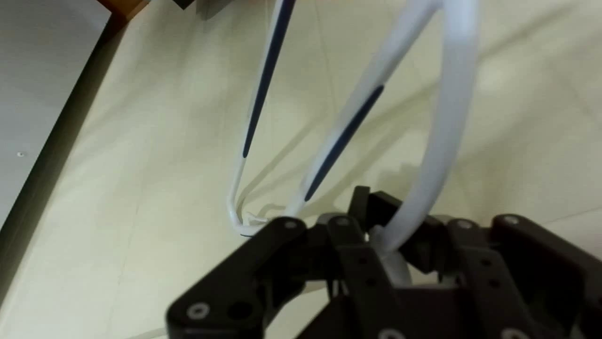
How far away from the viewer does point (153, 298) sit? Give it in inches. ~15.2 in.
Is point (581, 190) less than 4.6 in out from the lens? Nope.
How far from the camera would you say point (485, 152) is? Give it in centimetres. ~23.9 cm.
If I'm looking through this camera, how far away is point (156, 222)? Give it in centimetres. ~45.7 cm.
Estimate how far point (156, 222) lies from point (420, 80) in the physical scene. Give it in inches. ~14.4 in.
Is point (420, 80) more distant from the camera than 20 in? Nope.
